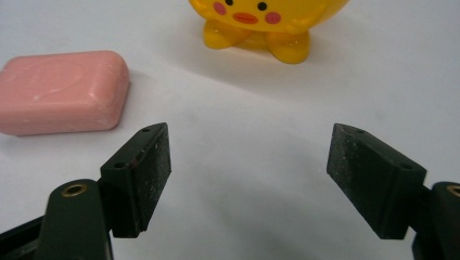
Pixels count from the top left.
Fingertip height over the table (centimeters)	2.7
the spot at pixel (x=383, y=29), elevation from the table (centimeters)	0.0
